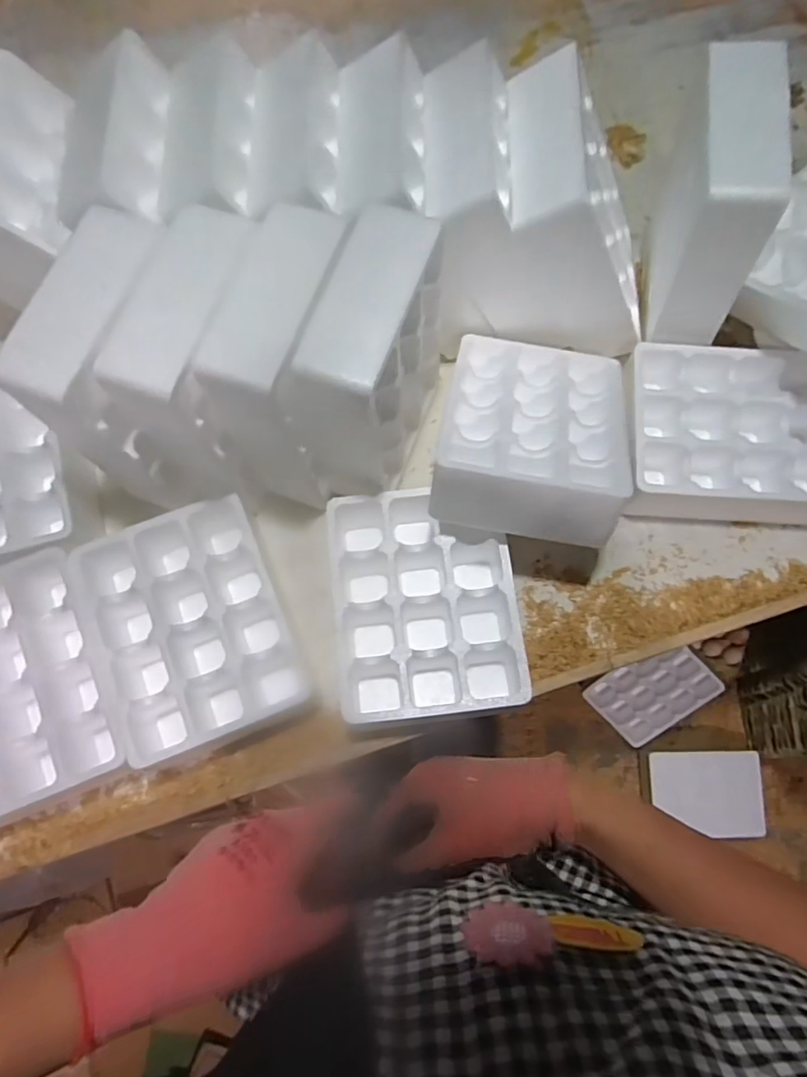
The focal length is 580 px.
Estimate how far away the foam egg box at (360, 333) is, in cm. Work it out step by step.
Edge pixels: (433, 221), (329, 486)
Actual span: about 28.4 cm
Span in the image = sqrt((433 - 329)^2 + (486 - 221)^2) = 285 px
Depth = focal length * actual span / span in the image = 580 * 28.4 / 285 = 57.8 cm
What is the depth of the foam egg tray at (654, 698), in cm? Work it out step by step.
Edge pixels: (606, 722), (701, 659)
Actual span: about 25.7 cm
Span in the image = sqrt((701 - 606)^2 + (722 - 659)^2) = 114 px
Depth = focal length * actual span / span in the image = 580 * 25.7 / 114 = 130.8 cm
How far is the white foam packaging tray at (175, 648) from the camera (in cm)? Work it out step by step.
Edge pixels: (153, 518), (227, 741)
Actual span: about 25.2 cm
Span in the image = sqrt((227 - 153)^2 + (741 - 518)^2) = 235 px
Depth = focal length * actual span / span in the image = 580 * 25.2 / 235 = 62.2 cm
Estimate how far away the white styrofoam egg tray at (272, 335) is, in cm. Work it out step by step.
Edge pixels: (287, 204), (268, 492)
Actual span: about 29.1 cm
Span in the image = sqrt((287 - 268)^2 + (492 - 204)^2) = 289 px
Depth = focal length * actual span / span in the image = 580 * 29.1 / 289 = 58.4 cm
